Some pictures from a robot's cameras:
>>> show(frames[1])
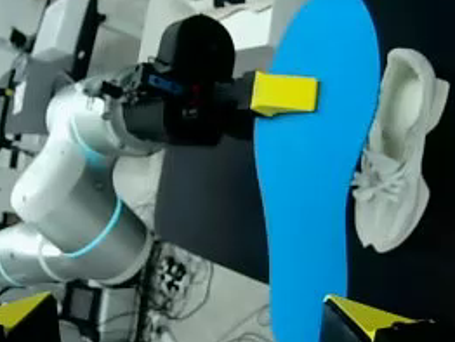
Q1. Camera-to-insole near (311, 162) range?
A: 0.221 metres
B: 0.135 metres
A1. A

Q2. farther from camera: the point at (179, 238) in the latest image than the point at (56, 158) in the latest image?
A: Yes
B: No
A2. A

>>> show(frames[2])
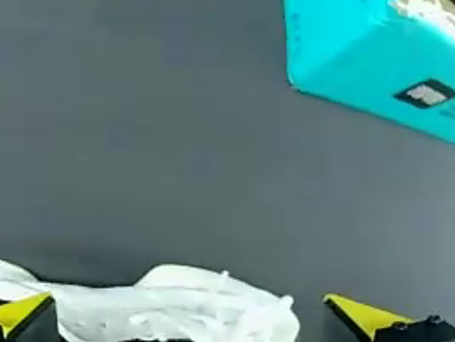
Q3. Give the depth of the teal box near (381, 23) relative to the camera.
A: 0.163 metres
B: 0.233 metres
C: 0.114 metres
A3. B

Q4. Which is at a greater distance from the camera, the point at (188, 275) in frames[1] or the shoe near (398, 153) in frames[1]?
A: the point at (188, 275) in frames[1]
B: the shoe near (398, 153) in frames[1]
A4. A

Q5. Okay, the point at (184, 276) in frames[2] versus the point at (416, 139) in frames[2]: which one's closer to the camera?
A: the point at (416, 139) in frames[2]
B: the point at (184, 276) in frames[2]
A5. B

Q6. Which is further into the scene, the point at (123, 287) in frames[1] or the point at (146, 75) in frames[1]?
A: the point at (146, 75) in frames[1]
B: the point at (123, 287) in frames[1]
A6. B

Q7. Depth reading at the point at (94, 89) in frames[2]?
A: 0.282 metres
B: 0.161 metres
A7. A

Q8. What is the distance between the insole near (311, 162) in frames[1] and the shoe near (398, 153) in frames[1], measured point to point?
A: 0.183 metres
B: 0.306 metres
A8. B

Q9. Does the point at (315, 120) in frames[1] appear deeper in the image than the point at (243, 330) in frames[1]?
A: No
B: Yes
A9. A

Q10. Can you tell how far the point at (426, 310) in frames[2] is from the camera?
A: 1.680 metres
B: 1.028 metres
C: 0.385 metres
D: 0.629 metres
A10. C

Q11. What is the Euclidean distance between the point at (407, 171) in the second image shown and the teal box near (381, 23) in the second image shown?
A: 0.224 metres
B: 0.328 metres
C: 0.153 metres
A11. A

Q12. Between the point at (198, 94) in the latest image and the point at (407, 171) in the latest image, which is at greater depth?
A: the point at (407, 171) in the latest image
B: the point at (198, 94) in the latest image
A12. A

